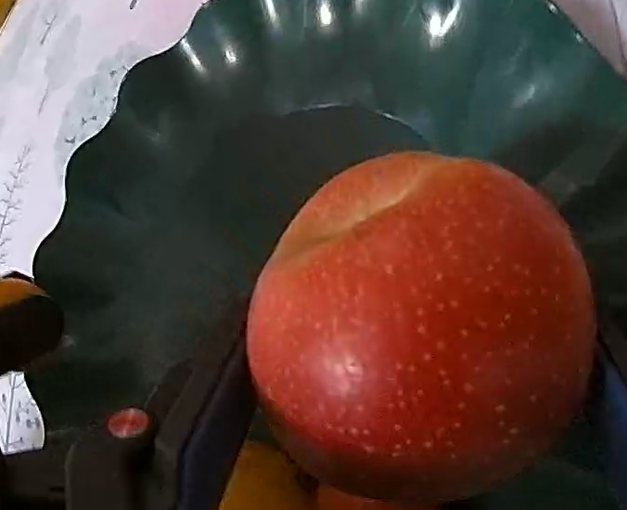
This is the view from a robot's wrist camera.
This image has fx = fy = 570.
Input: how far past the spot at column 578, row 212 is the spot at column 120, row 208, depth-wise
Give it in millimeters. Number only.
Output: 103
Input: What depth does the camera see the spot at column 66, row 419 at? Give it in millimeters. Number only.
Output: 211
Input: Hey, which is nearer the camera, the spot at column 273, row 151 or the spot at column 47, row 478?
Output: spot at column 47, row 478
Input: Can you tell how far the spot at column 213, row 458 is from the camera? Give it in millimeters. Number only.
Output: 90
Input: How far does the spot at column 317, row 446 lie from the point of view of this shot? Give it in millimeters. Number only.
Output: 93
